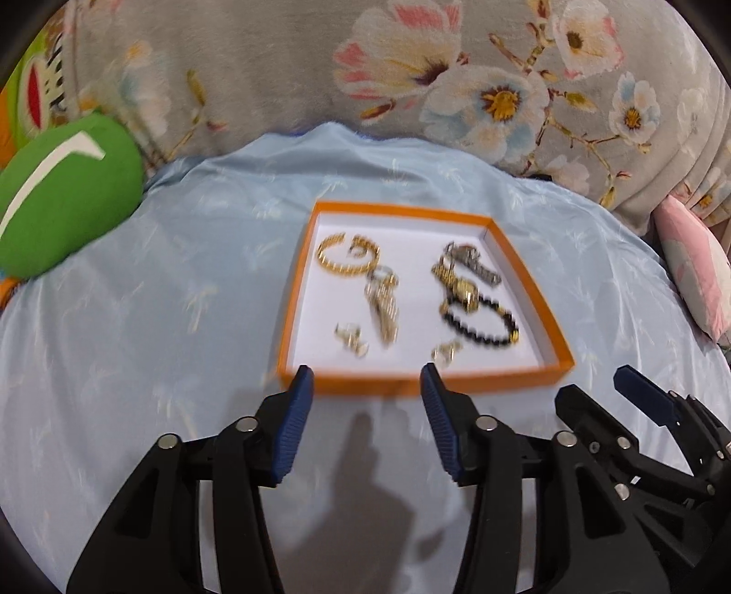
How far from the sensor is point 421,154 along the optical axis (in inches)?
13.96

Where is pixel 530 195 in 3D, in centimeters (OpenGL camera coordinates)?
(25.9, 15.8, -36.6)

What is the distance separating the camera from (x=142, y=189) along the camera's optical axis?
1.163ft

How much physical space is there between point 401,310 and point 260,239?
0.170 m

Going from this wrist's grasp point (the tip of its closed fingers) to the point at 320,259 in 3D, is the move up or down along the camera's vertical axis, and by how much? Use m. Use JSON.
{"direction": "up", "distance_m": 0.069}

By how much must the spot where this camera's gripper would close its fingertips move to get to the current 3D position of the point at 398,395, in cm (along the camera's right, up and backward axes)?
(2.1, -2.8, -3.8)

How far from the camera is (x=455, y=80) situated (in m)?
0.310

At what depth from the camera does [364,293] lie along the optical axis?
0.238 meters

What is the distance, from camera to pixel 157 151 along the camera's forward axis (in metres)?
0.353

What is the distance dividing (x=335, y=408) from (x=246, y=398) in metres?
0.058

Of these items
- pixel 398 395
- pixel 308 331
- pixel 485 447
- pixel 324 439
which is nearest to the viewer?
pixel 485 447

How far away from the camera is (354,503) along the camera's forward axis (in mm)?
121

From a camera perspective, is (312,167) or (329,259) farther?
(312,167)

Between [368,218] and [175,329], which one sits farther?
[368,218]

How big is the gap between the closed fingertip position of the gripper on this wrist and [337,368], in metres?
0.059

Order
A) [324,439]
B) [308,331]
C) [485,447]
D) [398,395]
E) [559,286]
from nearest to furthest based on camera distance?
1. [485,447]
2. [324,439]
3. [398,395]
4. [308,331]
5. [559,286]

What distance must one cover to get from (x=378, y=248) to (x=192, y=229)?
0.216 meters

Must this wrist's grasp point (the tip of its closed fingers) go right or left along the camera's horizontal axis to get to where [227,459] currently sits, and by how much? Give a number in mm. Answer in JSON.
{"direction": "left", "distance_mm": 36}

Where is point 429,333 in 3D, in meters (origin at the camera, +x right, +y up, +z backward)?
(0.050, -0.029, -0.214)

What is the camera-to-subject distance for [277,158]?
0.343 metres

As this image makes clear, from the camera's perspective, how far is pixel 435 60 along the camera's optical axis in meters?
0.284

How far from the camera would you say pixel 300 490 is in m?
0.123

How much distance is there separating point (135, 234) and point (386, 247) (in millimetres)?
313

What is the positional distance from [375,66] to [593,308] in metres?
0.427

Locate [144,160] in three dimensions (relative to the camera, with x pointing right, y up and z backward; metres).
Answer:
(-0.414, 0.254, -0.356)

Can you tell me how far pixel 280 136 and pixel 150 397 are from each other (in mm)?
383

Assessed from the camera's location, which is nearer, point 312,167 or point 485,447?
point 485,447
